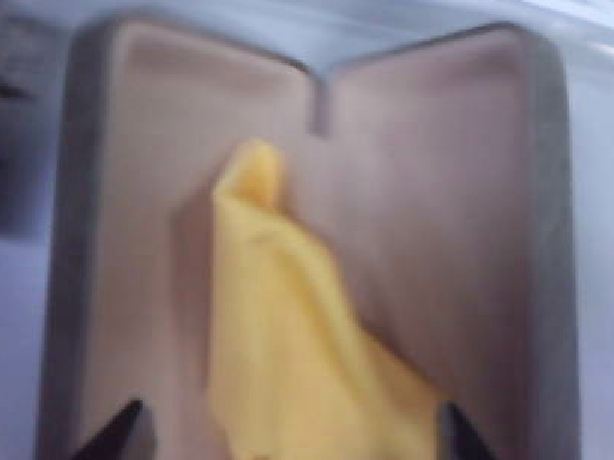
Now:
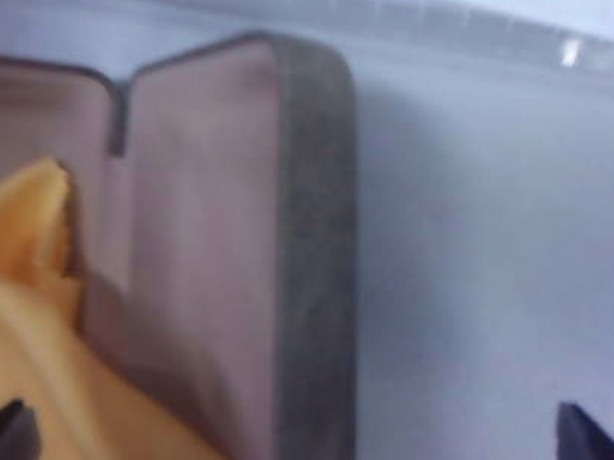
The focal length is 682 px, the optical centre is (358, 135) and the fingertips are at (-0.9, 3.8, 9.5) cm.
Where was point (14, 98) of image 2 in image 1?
[237, 84]
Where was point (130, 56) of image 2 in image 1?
[320, 55]
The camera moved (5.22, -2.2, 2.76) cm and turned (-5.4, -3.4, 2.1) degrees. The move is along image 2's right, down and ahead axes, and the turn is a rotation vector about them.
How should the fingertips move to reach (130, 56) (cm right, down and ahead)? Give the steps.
In image 1: (320, 55)
Lens distortion: small
Corrected for the turn = (320, 55) rotated by (5.4, 3.4, -2.1) degrees = (356, -10)
Shift in x = 356 - 130 = 226 px
Pixels from centre = 356 - 358 = -2 px
Depth = (focal length · move right - pixels from centre · move ahead) / shift = (682 · 5.22 - (-2) · 2.76) / 226 = (3560.04 - (-5.52)) / 226 = 3565.56 / 226 = 15.8 cm
Right of the camera = (x - centre x) · depth / focal length = (130 - 358) · 15.8 / 682 = -5.3 cm
Down from the camera = (y - centre y) · depth / focal length = (56 - 135) · 15.8 / 682 = -1.8 cm
From the fingertips = (right, down, depth) - fingertips = (-5.3, -1.8, 15.8) - (-0.9, 3.8, 9.5) = (-4.4, -5.6, 6.3) cm
Is that point where the fingertips would close? no
